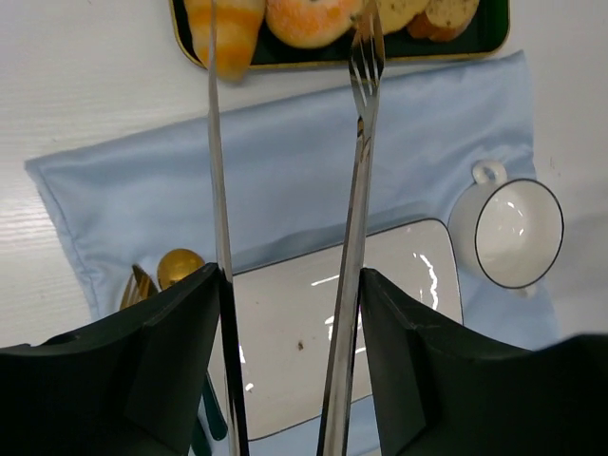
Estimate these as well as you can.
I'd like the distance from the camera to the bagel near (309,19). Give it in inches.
Roughly 11.2 inches.
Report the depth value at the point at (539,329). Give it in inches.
Roughly 17.2 inches.
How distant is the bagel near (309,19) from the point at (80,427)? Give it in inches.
Roughly 11.8 inches.
